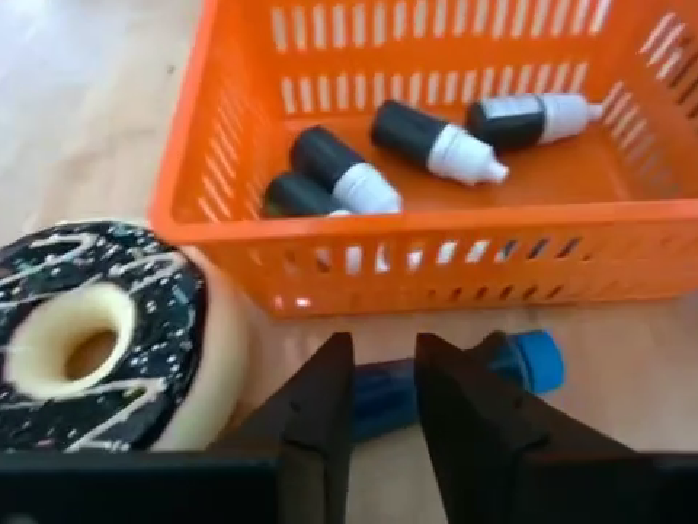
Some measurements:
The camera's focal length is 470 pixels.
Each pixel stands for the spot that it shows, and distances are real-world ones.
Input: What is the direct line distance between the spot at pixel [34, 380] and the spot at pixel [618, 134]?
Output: 19.9 centimetres.
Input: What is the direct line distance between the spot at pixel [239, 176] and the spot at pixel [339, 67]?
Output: 6.6 centimetres.
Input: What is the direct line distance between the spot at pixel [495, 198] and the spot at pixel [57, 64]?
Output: 21.4 centimetres.
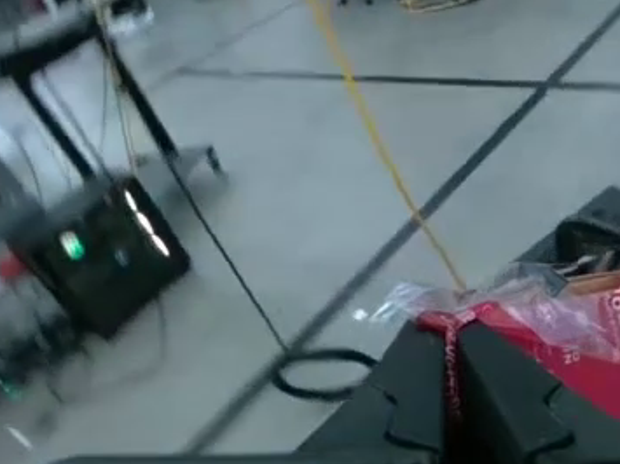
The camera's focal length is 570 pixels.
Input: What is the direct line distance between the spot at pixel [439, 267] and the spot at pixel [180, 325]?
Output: 97.5 centimetres.
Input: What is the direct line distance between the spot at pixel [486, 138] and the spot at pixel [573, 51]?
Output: 79.1 centimetres.
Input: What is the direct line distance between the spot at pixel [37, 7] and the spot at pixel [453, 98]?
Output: 181.7 centimetres.
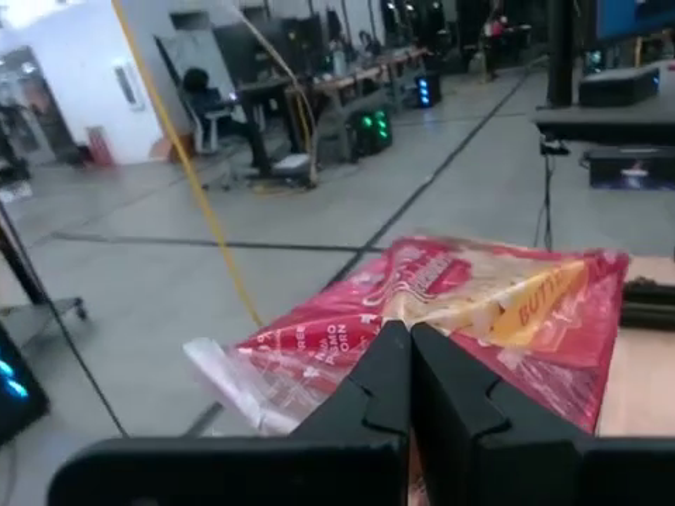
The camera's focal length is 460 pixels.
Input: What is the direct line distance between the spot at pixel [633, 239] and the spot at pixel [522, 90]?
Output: 398.0 centimetres.
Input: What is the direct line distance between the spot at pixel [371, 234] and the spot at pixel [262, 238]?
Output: 84.7 centimetres.
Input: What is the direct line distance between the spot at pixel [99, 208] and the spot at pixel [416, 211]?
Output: 374.7 centimetres.
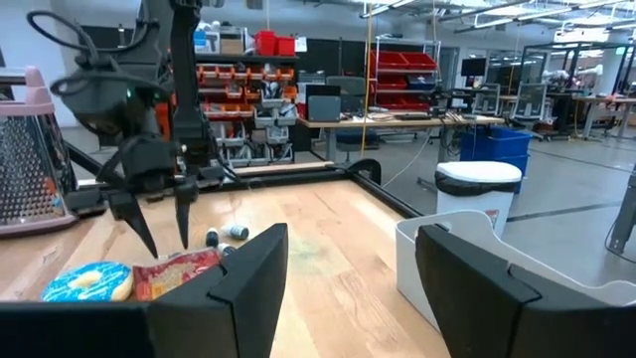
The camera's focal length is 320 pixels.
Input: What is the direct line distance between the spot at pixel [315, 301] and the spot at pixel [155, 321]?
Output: 35.4 centimetres.
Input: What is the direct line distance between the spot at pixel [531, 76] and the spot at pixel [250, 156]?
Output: 473.7 centimetres.
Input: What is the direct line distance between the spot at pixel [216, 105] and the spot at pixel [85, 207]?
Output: 197.2 centimetres.
